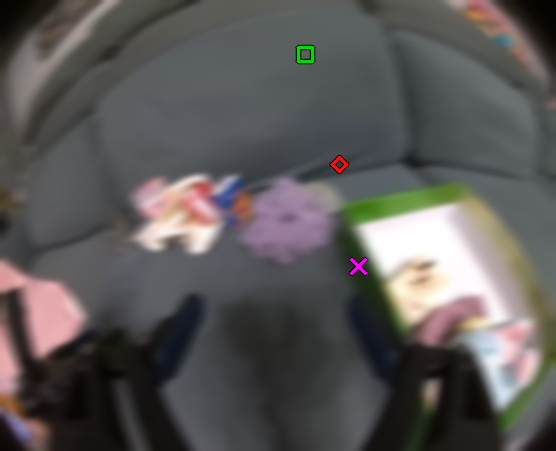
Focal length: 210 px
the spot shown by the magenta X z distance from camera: 20.0 cm.
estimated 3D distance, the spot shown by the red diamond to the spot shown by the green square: 20.9 cm.
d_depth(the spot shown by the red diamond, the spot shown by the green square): 11.7 cm.
